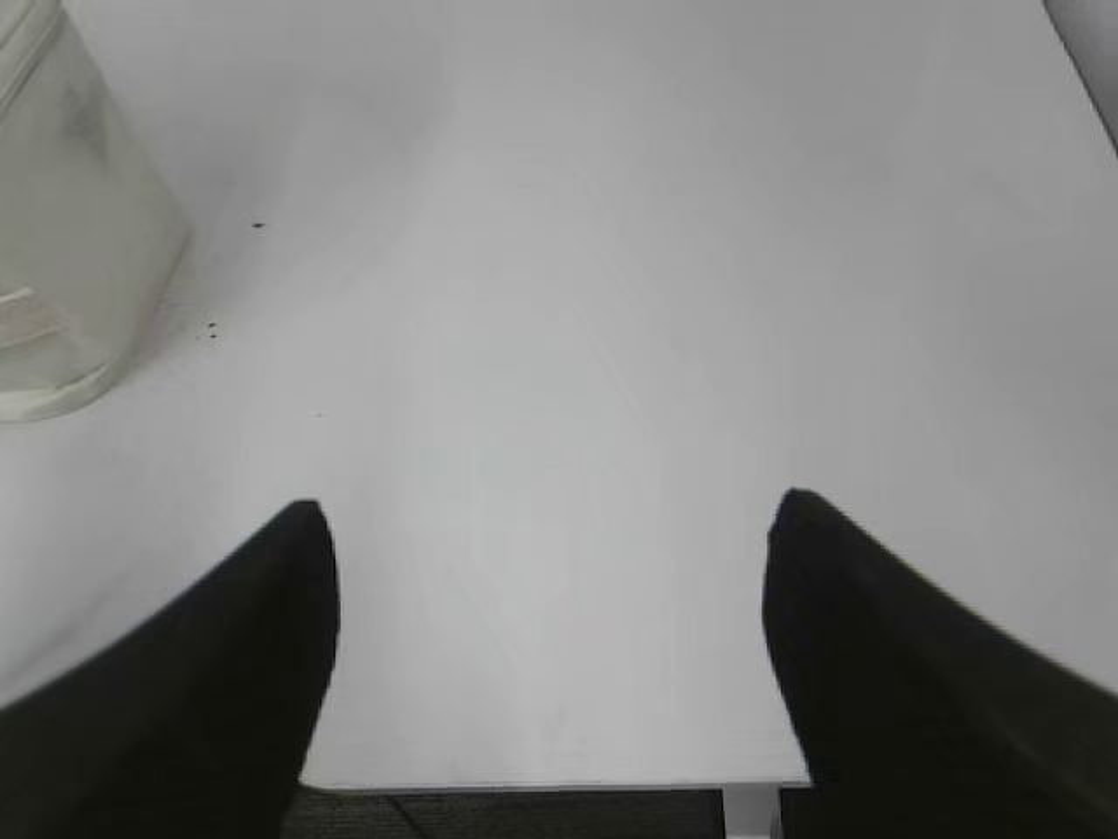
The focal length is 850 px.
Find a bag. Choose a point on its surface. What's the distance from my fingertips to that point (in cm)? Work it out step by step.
Where the fingertips would meet: pixel (554, 567), depth ≈ 12.1 cm
Bag: pixel (63, 229), depth ≈ 34.1 cm
Ahead = object depth - fingertip depth = 34.1 - 12.1 = 22.0 cm
Right of the fingertips ≈ -19.5 cm
Down from the fingertips ≈ -8.8 cm
Distance = sqrt(ahead^2 + right^2 + down^2) = sqrt(22.0^2 + (-19.5)^2 + (-8.8)^2) = 30.7 cm
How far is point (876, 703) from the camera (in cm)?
8.7
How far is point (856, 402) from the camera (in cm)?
37.7
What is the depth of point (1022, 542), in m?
0.34
